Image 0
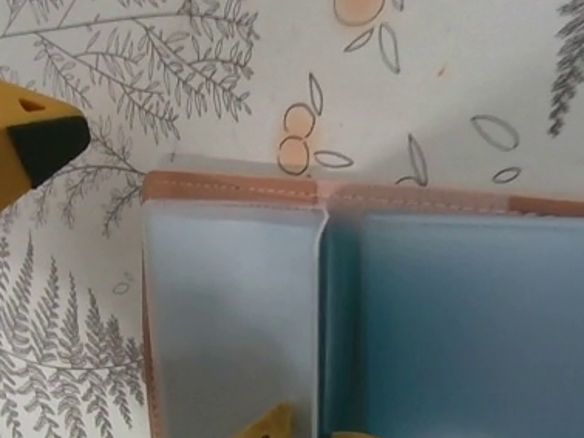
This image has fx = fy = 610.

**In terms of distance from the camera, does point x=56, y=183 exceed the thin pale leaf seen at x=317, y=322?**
yes

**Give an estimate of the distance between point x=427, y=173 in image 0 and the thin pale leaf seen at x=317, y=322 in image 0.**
Around 3.8 cm.

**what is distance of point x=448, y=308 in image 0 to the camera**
That's 11.3 cm.

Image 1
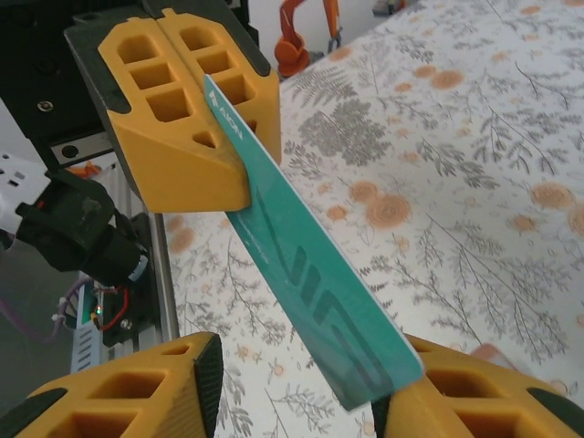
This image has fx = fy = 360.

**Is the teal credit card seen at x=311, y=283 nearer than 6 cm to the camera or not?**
no

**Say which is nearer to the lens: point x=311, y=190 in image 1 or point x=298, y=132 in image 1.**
Point x=311, y=190 in image 1, it seems.

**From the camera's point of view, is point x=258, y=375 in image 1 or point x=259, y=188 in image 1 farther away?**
Point x=258, y=375 in image 1 is the more distant one.

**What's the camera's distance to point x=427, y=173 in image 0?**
The depth is 12.1 cm.

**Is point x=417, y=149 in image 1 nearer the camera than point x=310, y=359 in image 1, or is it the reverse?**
Pretty sure it's point x=310, y=359 in image 1.

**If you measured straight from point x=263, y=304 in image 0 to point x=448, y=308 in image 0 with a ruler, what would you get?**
Roughly 4.5 cm in a straight line.

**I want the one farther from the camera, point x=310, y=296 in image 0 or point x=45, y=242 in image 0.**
Point x=45, y=242 in image 0 is the more distant one.

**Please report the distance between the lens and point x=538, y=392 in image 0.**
About 10.3 cm.

